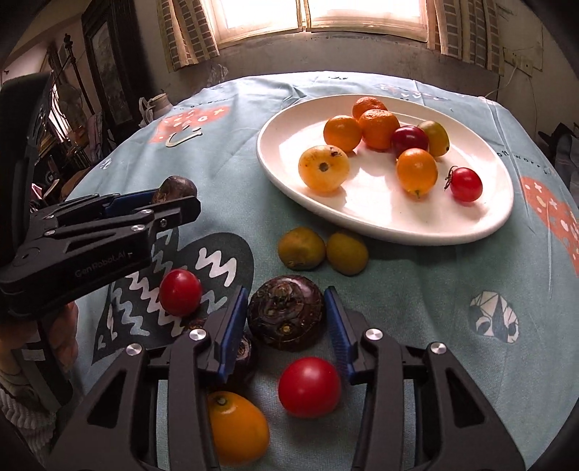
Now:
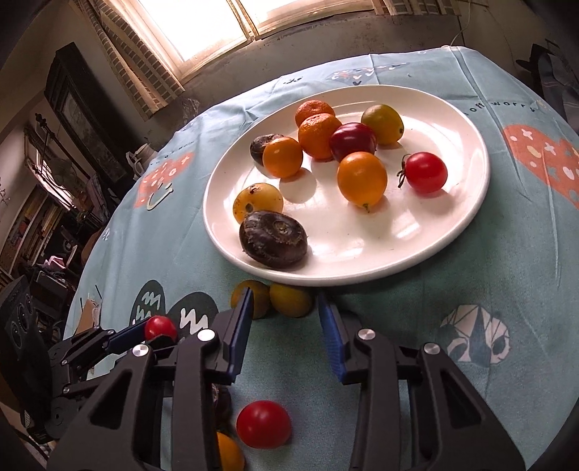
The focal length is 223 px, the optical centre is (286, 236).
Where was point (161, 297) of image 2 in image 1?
[173, 233]
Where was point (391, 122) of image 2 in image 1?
[442, 139]
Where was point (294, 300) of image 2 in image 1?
[357, 253]
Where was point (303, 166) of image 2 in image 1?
[357, 148]
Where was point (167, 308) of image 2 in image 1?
[181, 245]
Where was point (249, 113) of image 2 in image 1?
[296, 90]
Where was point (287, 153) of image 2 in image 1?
[351, 131]
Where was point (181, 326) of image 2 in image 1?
[198, 267]
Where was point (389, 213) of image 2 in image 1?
[432, 205]
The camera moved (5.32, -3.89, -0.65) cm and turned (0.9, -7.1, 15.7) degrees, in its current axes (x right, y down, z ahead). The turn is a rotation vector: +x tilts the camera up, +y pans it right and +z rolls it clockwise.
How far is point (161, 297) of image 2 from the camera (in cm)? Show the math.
Match in image 1: (173, 233)
Lens distortion: too large to triangulate
Depth ≈ 19.8 cm
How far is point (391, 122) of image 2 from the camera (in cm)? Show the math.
Match in image 1: (442, 139)
Lens distortion: too large to triangulate
Depth ≈ 15.7 cm
